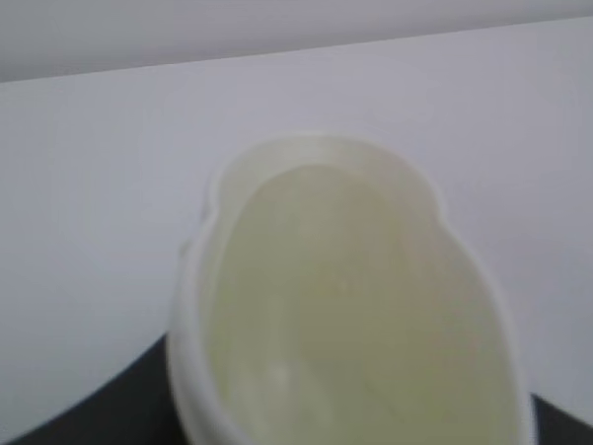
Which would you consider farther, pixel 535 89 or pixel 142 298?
pixel 535 89

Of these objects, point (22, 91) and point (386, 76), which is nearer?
point (22, 91)

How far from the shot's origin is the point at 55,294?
0.532 ft

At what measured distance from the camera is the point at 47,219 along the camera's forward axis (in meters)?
0.193

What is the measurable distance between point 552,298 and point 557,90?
0.226m

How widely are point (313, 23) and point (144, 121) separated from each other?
0.617ft

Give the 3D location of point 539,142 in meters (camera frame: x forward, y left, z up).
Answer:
(0.276, -0.138, 0.046)

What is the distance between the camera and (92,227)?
189mm

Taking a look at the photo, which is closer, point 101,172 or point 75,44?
point 101,172

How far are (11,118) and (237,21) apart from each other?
17.4 centimetres

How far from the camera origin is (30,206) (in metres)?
0.200

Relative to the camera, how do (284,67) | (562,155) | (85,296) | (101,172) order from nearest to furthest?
(85,296), (101,172), (562,155), (284,67)

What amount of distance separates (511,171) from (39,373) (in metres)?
0.223

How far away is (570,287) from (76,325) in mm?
173

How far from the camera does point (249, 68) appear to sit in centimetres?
33.5

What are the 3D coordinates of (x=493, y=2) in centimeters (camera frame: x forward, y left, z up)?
(44.1, -18.2, 20.3)

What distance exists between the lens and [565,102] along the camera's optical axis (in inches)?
12.85

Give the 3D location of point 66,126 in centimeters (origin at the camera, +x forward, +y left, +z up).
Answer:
(24.9, 11.7, 4.9)

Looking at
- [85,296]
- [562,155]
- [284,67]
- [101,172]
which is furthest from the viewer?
[284,67]

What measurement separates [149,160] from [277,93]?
11.0 cm

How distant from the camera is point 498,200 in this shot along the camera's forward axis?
22.6cm

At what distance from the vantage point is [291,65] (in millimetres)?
346

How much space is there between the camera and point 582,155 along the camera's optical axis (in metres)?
0.268
